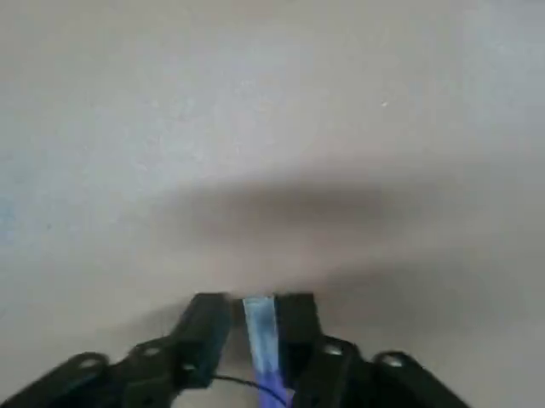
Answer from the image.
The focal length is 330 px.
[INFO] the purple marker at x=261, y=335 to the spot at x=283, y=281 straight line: 1 inch.
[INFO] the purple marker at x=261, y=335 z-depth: 6 inches.
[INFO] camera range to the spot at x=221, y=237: 6 inches.
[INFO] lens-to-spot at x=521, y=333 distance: 7 inches.
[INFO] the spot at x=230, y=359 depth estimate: 7 inches.
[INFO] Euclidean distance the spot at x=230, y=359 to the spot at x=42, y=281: 4 inches.
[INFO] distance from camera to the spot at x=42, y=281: 6 inches.
